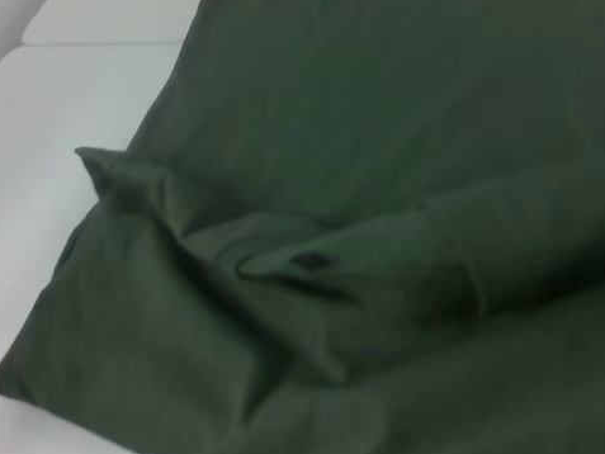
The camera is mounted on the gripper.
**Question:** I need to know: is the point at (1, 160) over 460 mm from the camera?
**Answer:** yes

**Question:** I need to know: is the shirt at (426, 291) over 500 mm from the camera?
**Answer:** no

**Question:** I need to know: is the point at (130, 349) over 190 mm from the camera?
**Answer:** yes

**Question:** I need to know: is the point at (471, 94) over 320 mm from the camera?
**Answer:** yes

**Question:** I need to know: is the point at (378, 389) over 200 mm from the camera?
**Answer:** yes

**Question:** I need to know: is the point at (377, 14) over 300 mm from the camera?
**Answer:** yes

